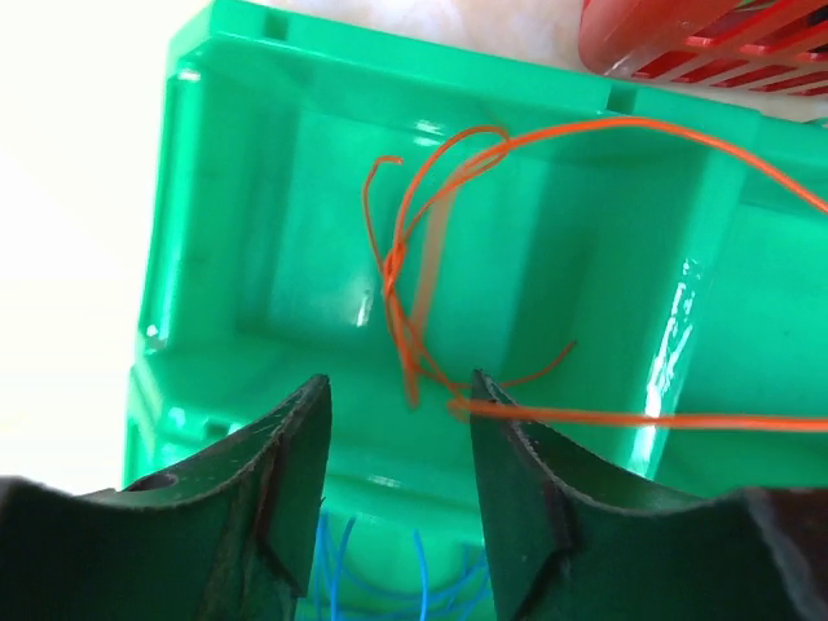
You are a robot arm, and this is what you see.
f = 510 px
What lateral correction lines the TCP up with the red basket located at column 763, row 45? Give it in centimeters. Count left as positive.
-9.6
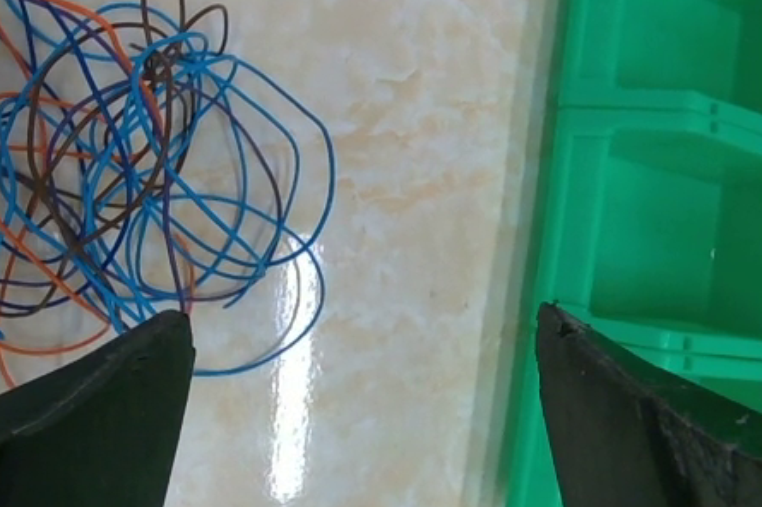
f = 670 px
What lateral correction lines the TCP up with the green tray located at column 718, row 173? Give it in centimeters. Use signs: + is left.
-22.7
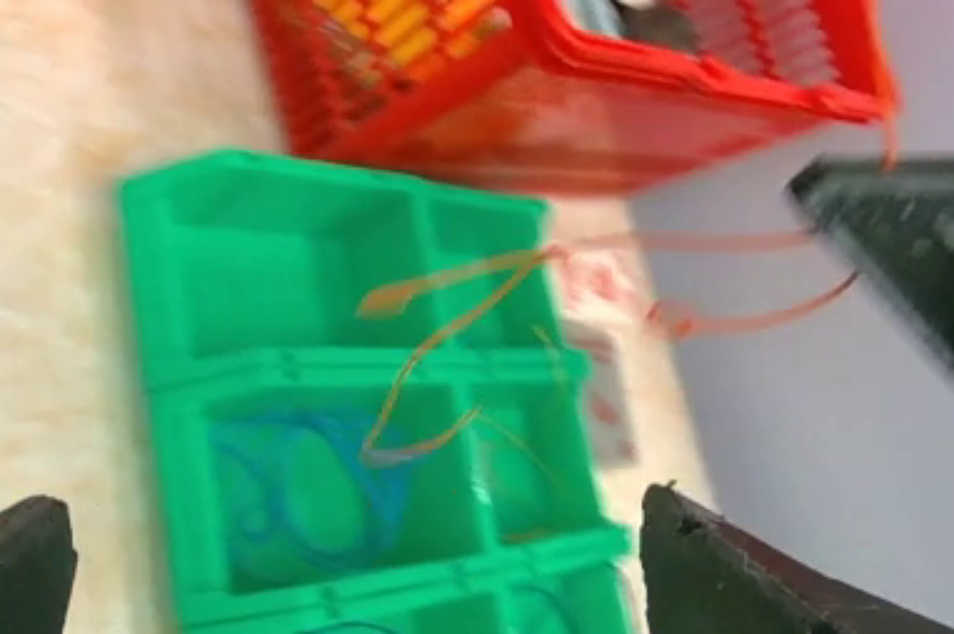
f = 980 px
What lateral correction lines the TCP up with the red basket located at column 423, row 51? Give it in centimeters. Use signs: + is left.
-3.8
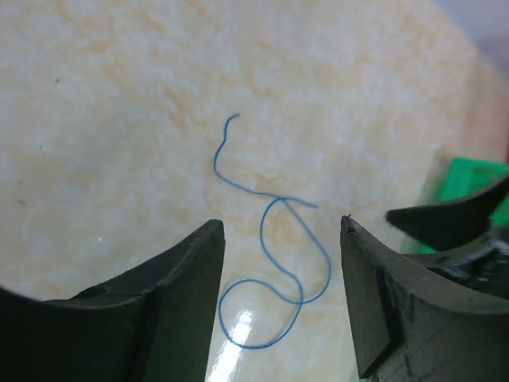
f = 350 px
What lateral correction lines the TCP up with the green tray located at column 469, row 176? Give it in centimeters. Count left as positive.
-25.8
